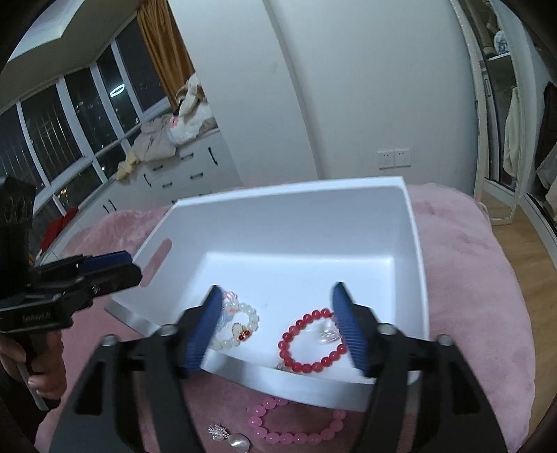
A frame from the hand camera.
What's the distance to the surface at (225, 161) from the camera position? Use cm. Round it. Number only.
134
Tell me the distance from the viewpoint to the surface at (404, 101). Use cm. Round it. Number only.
69
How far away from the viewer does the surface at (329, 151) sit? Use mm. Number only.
966
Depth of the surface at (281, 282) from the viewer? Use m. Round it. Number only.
0.25
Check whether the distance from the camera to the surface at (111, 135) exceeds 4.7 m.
No
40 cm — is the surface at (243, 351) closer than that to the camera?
Yes
